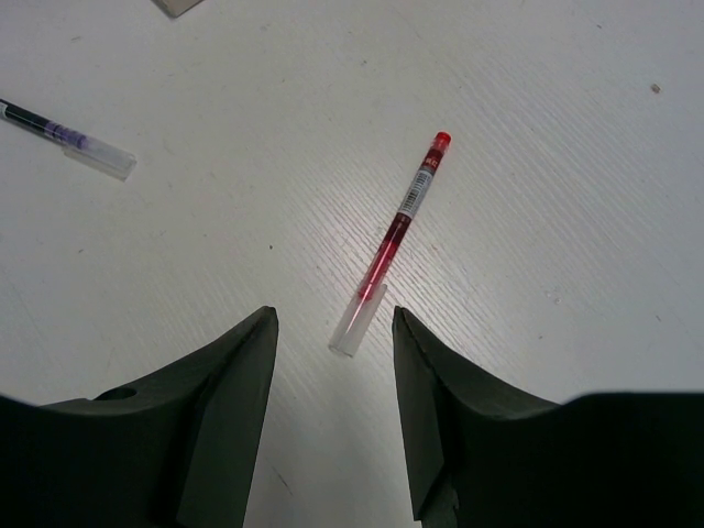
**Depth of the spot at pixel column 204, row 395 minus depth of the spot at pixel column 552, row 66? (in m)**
-0.198 meters

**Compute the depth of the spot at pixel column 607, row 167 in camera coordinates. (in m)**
0.260 meters

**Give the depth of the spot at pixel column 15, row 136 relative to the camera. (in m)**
0.262 meters

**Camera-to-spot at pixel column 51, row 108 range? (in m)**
0.266 meters

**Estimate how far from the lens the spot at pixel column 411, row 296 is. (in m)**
0.242 meters

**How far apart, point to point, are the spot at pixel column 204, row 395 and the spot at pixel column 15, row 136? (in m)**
0.278 meters

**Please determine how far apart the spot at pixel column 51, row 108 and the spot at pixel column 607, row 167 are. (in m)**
0.347 meters

